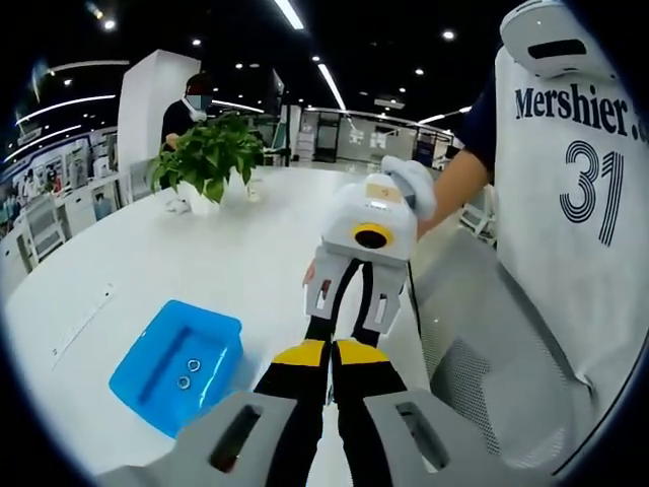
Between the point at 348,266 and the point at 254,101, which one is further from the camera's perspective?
the point at 254,101

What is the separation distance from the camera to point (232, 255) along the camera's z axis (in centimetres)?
45.3

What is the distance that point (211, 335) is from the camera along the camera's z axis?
9.78 inches

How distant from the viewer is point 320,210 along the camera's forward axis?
2.549 ft

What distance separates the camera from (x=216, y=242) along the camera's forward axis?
490 mm

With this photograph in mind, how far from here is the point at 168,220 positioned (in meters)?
0.582

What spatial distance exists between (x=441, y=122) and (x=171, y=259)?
6.769 metres

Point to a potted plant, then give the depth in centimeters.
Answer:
(208,152), 48.5 centimeters

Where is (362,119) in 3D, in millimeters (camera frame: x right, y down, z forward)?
(972, -3531, 5241)

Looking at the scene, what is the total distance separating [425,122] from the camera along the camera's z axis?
198.74 inches

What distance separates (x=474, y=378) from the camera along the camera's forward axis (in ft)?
0.636

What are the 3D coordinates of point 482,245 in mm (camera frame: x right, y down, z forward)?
(257, 1, 289)

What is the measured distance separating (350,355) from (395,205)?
0.326 feet

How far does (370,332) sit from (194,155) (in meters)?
0.622

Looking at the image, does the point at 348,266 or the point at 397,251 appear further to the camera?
the point at 348,266

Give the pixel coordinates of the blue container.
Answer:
[143, 390]

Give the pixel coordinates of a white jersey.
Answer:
[578,183]

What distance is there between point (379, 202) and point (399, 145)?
629.5 centimetres

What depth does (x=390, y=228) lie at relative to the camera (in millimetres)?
140

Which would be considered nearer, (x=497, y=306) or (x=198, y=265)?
(x=497, y=306)
